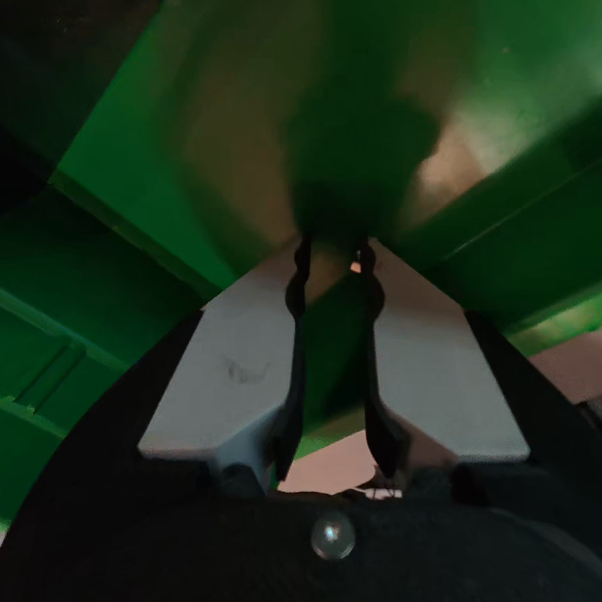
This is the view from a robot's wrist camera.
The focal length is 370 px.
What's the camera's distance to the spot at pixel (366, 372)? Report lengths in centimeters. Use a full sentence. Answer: The estimated depth of the spot at pixel (366, 372) from the camera is 15.0cm.
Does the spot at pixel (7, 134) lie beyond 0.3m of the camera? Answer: Nope
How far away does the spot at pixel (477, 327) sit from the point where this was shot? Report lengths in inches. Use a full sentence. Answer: Measured from the camera, the spot at pixel (477, 327) is 3.4in away.
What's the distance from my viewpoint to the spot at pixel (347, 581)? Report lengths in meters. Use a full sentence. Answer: In this image, the depth of the spot at pixel (347, 581) is roughly 0.048m.
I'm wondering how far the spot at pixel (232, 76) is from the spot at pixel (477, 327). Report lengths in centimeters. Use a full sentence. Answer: Measured point to point, the spot at pixel (477, 327) and the spot at pixel (232, 76) are 10.8cm apart.
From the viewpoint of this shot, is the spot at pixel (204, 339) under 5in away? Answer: Yep
